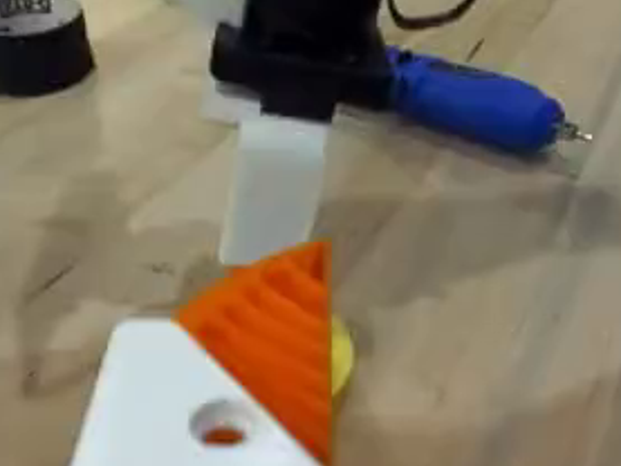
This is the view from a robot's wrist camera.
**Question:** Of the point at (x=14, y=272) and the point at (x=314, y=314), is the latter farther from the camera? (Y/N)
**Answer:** N

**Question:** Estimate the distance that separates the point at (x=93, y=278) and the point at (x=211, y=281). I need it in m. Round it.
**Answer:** about 0.06 m

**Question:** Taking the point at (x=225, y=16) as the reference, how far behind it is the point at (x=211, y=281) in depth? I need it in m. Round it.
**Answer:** about 0.14 m

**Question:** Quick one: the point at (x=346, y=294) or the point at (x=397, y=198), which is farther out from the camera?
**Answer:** the point at (x=397, y=198)

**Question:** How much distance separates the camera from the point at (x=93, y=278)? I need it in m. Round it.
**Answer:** about 0.44 m

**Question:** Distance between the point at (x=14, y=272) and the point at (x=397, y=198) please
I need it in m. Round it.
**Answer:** about 0.23 m

